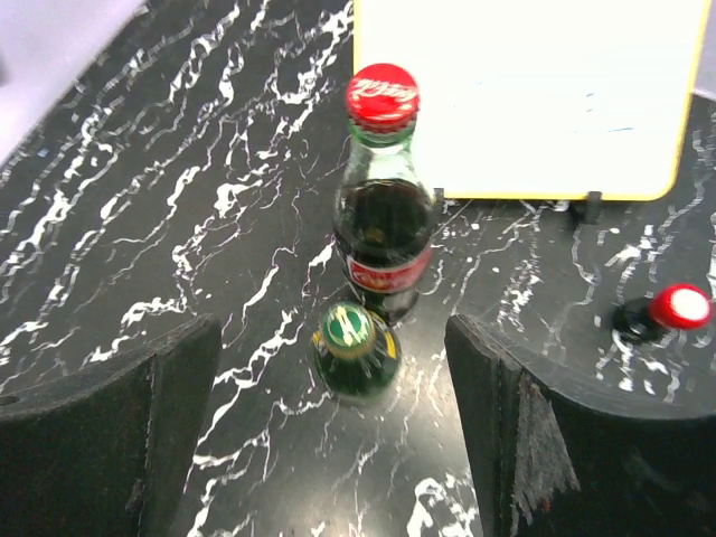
the red cap near (382, 95) grasp width	2.5 centimeters
the bottle near (384, 212) camera depth	21.6 centimeters
